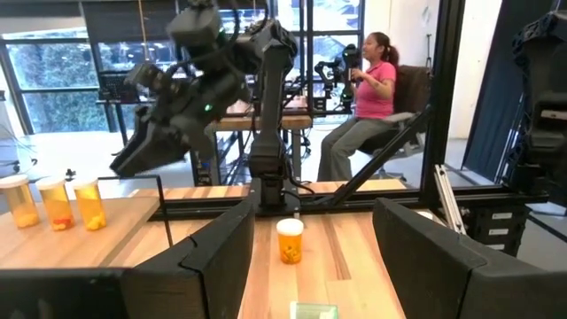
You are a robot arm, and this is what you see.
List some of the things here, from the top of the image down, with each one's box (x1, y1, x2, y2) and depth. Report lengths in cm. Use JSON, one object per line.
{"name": "orange pill bottle", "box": [0, 175, 40, 229], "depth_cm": 34.2}
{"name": "orange pill bottle", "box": [35, 177, 74, 231], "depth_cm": 32.2}
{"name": "orange pill bottle", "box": [72, 178, 106, 230], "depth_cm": 32.5}
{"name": "wooden board", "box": [129, 179, 405, 199], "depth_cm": 79.5}
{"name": "wooden table", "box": [110, 180, 405, 319], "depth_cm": 48.6}
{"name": "wooden board", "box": [0, 198, 159, 268], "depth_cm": 30.6}
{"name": "wooden board", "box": [108, 220, 209, 267], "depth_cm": 57.4}

